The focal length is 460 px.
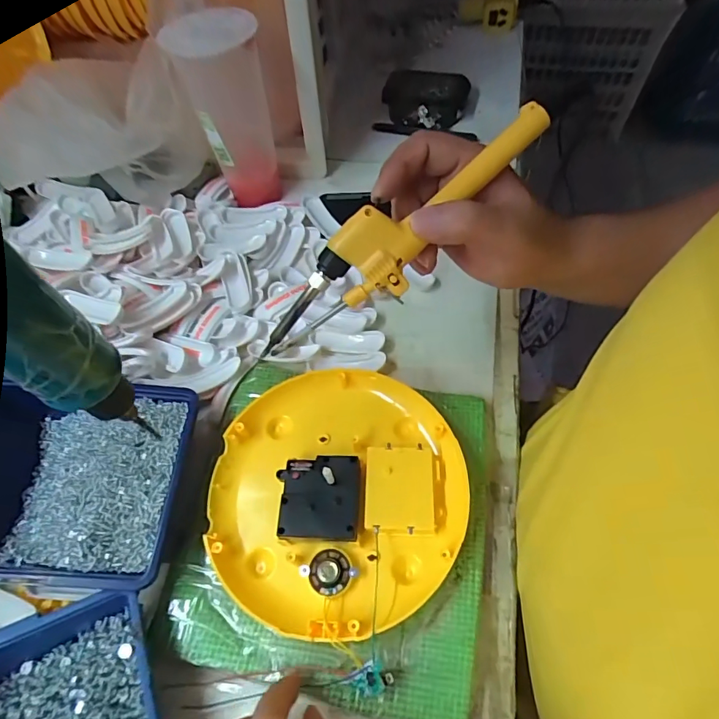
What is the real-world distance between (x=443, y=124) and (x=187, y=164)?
0.325 metres

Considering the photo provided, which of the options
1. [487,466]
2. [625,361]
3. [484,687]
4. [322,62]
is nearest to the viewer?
[625,361]

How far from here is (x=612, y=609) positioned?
24.3 centimetres

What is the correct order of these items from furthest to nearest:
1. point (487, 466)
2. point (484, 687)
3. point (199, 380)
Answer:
point (199, 380) > point (487, 466) > point (484, 687)

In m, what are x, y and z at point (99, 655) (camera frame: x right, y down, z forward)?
(-0.171, 0.195, 0.304)

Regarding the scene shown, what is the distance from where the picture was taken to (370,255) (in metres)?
0.268

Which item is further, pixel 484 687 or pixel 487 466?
pixel 487 466

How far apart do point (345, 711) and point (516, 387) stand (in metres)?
0.270

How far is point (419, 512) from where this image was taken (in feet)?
1.037

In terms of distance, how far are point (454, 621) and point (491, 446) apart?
0.423 feet

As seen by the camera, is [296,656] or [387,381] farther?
[387,381]

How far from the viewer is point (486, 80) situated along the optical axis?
65.9cm

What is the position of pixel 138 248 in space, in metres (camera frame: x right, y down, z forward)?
(-0.232, -0.117, 0.483)

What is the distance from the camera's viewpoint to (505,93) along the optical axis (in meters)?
0.654

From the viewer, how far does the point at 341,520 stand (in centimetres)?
31.0

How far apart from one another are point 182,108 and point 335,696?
0.540 m

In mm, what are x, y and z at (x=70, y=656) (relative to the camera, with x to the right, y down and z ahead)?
(-192, 198, 307)

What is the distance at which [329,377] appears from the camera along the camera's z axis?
375mm

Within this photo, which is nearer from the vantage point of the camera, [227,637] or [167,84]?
[227,637]

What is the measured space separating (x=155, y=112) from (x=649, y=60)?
4.853 feet

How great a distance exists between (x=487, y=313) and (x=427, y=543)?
0.226m

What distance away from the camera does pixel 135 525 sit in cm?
32.0

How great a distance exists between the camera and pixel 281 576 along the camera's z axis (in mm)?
319
